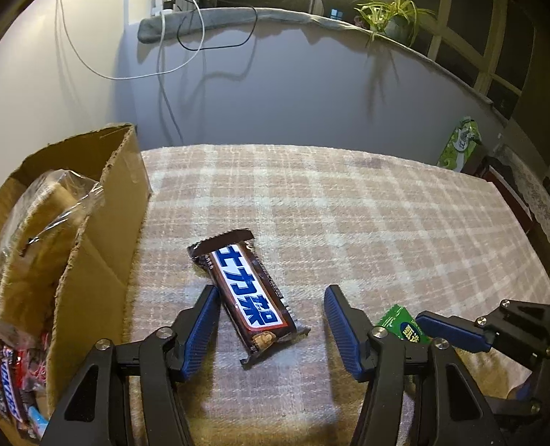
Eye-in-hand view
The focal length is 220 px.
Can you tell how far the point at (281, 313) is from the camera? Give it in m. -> About 0.100 m.
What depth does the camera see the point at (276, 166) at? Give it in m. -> 0.207 m, roughly.
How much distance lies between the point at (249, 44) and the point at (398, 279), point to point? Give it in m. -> Best guess: 0.575 m.
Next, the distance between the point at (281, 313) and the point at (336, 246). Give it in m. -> Best guess: 0.073 m.
